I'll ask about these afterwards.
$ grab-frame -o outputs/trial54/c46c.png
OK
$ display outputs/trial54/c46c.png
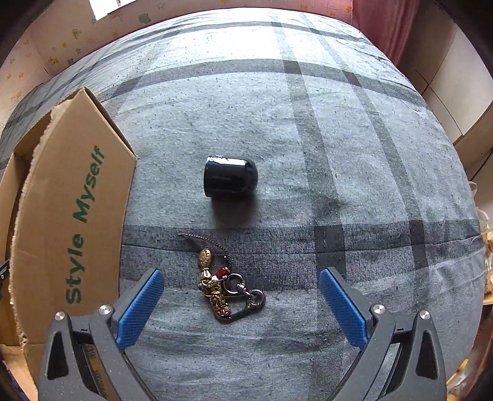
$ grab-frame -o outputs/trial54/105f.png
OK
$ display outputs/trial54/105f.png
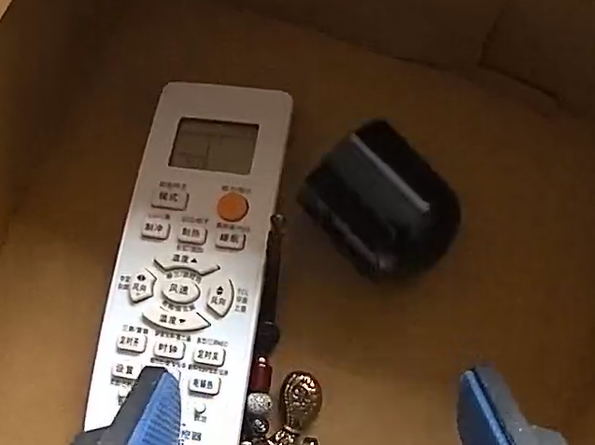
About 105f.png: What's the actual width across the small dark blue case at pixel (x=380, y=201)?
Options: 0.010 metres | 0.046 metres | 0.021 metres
0.046 metres
